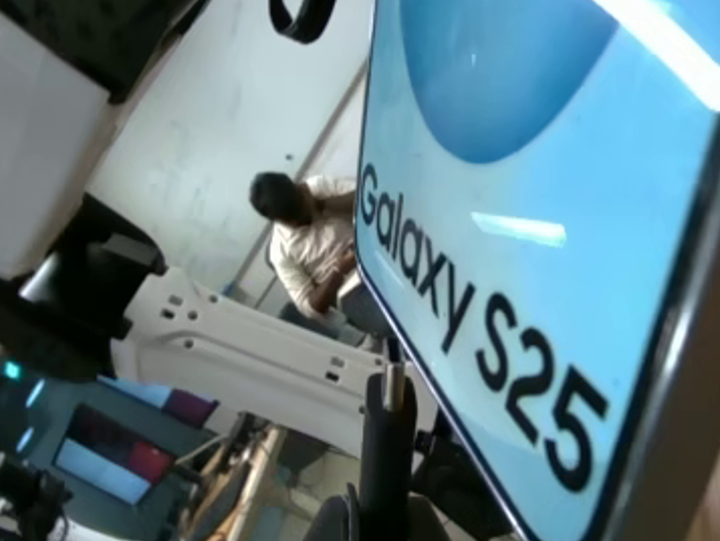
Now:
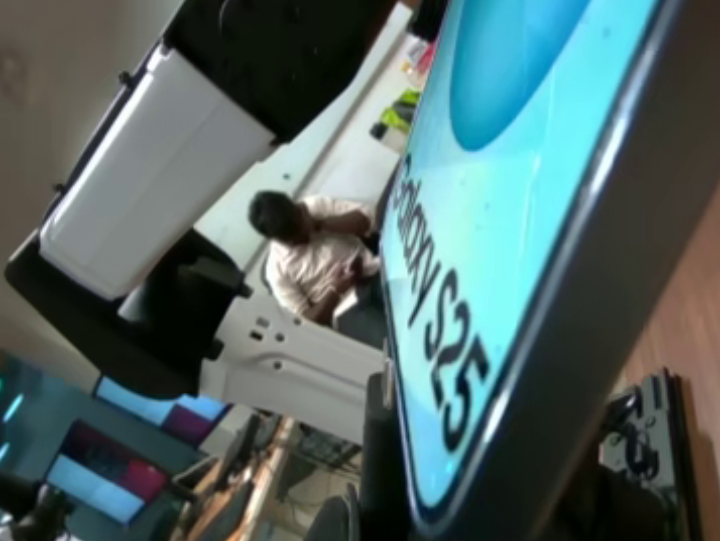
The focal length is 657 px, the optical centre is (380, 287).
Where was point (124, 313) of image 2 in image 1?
[27, 293]
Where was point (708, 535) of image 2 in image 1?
hidden
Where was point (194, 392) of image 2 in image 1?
[110, 373]
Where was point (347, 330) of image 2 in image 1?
[350, 311]
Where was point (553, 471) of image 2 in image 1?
on the gripper
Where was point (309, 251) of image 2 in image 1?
[312, 232]
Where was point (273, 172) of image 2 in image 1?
[274, 153]
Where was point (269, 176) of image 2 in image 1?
[270, 157]
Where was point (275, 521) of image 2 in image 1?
[271, 502]
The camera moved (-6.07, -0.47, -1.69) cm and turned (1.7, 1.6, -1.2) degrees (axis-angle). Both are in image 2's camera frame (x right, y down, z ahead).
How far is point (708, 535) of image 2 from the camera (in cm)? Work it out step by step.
Match in image 1: hidden, so can't triangulate
Depth by eye ≈ 44.7 cm
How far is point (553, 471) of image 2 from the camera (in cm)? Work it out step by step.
Match in image 1: it moves with the camera, so can't triangulate
Depth by eye ≈ 4.4 cm
